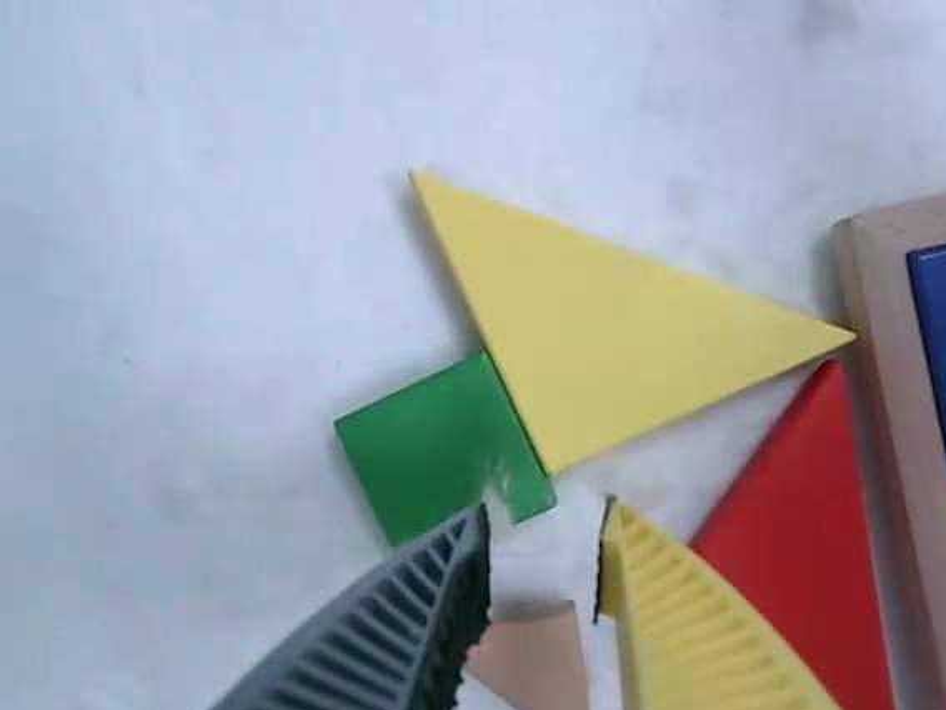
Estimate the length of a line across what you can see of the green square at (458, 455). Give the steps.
Physical size ≈ 3.6 cm
Opposite edges: (368, 500), (521, 425)
Size in the image = sqrt((521 - 368)^2 + (500 - 425)^2) = 170 px
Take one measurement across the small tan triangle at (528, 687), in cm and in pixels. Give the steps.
Physical size ≈ 2.1 cm
Opposite edges: (492, 691), (588, 681)
Size in the image = sqrt((588 - 492)^2 + (691 - 681)^2) = 97 px
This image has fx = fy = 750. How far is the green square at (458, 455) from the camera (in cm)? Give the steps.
Depth = focal length * physical size / size in the image = 750 * 3.6 / 170 = 15.9 cm
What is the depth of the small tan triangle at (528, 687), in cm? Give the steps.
Depth = focal length * physical size / size in the image = 750 * 2.1 / 97 = 16.2 cm
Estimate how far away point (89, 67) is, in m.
0.16
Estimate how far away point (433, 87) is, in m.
0.16
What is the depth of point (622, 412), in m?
0.16
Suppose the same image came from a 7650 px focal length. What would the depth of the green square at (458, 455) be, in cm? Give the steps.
Depth = focal length * physical size / size in the image = 7650 * 3.6 / 170 = 162.0 cm
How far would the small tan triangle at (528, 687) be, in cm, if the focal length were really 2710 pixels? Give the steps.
Depth = focal length * physical size / size in the image = 2710 * 2.1 / 97 = 58.7 cm
